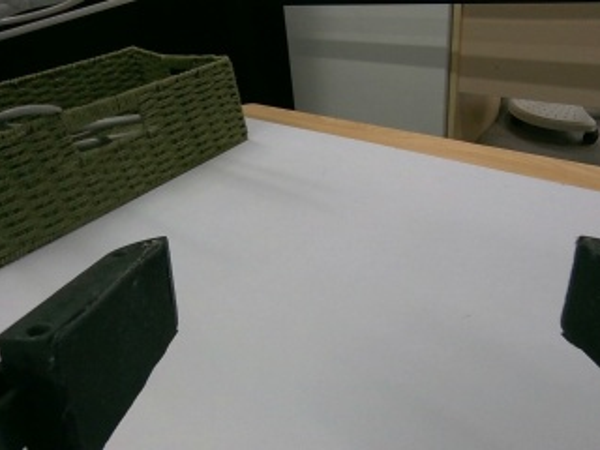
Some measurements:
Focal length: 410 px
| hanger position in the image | No hanger in this image. |
| straight-line distance the spot at pixel [411, 280] to the spot at pixel [306, 126] | 15 inches. |
